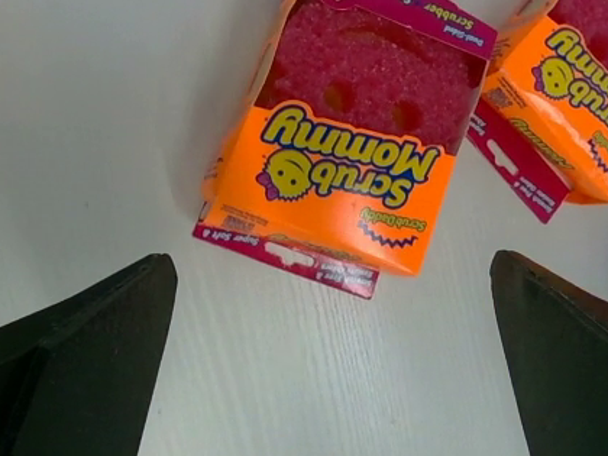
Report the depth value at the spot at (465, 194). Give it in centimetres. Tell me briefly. In camera coordinates, the spot at (465, 194) has a depth of 32.2 cm.
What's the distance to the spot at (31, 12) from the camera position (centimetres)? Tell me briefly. Measured from the camera, the spot at (31, 12) is 25.1 cm away.
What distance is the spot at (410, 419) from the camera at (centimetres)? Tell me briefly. Along the camera's viewing axis, the spot at (410, 419) is 31.5 cm out.
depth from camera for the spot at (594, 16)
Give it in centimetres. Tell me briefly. Relative to the camera, the spot at (594, 16) sits at a depth of 29.9 cm.
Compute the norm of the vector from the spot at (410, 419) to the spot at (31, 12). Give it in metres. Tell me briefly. The 3D distance between the spot at (410, 419) and the spot at (31, 12) comes to 0.278 m.
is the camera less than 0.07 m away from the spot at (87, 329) No
